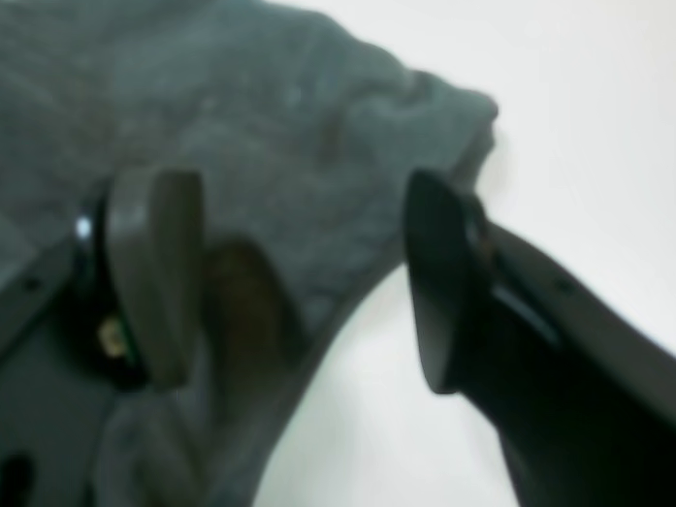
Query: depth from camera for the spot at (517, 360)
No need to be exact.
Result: 8 cm
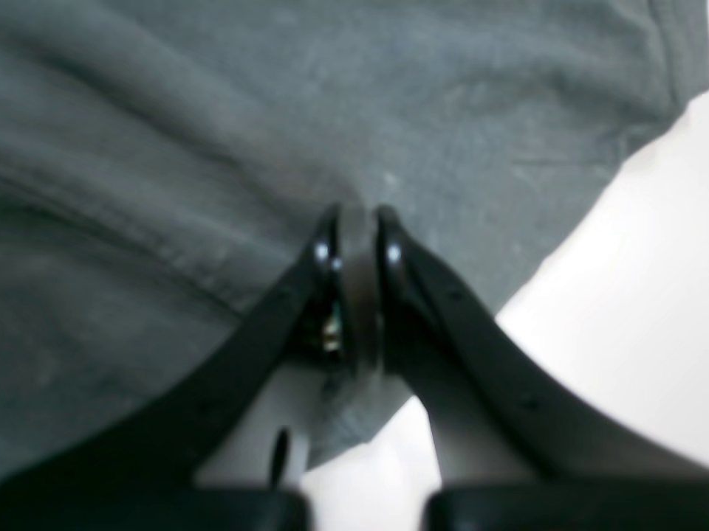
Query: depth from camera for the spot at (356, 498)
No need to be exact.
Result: 13 cm
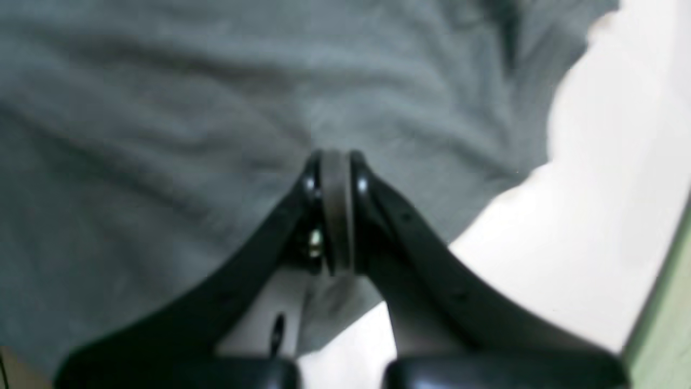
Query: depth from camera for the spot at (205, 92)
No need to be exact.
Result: 12 cm
